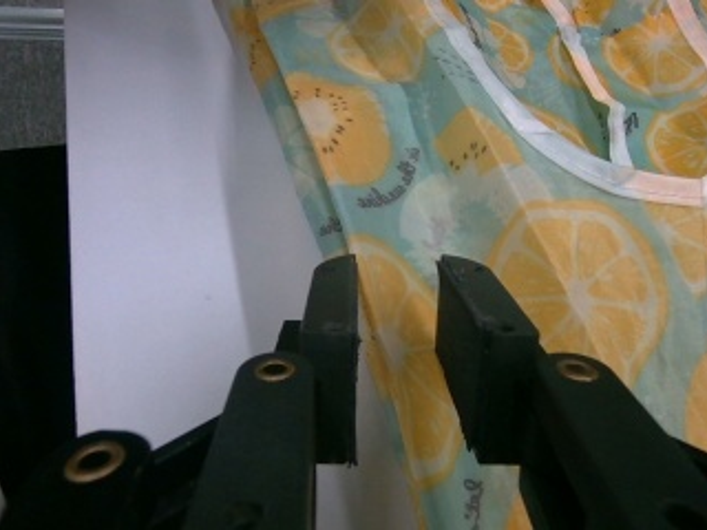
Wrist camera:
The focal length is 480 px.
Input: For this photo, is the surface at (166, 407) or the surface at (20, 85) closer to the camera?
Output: the surface at (166, 407)
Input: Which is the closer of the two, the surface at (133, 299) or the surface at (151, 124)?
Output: the surface at (133, 299)
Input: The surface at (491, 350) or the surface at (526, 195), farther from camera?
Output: the surface at (526, 195)
